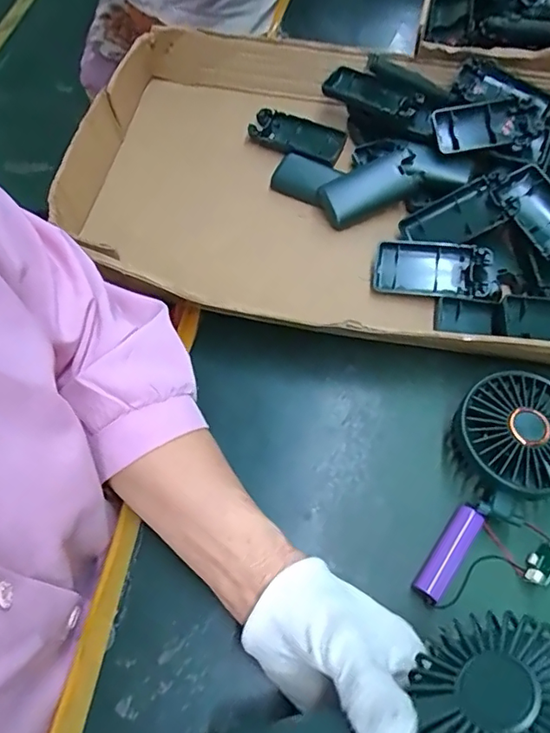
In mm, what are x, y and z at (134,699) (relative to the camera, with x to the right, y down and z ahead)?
(-85, 201, 320)

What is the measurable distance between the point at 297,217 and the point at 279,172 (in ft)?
0.17

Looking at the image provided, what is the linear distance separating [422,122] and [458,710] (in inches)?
18.36

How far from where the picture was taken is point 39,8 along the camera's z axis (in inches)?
69.67

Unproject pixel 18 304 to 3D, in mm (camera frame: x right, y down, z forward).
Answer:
(-134, -33, 278)

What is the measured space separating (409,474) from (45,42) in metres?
1.98

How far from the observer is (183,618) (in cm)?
34.1

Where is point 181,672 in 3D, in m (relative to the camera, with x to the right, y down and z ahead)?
(-0.058, 0.190, 0.328)

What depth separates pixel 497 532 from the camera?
0.37m

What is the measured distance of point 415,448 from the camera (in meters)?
0.40

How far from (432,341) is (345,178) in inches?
7.16

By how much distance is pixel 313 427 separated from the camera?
0.40 meters

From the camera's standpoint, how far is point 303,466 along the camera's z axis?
390mm

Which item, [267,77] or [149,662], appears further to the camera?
[267,77]

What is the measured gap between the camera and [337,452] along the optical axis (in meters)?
0.40

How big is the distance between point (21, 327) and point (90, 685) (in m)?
0.22

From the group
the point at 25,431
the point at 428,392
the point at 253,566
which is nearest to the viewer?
the point at 25,431

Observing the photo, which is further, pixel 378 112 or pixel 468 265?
pixel 378 112

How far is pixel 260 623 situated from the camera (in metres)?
0.29

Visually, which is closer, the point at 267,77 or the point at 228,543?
the point at 228,543

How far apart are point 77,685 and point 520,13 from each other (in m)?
0.66

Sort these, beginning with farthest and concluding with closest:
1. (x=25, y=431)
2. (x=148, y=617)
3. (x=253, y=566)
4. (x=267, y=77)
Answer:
(x=267, y=77)
(x=148, y=617)
(x=253, y=566)
(x=25, y=431)

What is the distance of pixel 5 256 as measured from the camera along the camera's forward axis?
0.28m
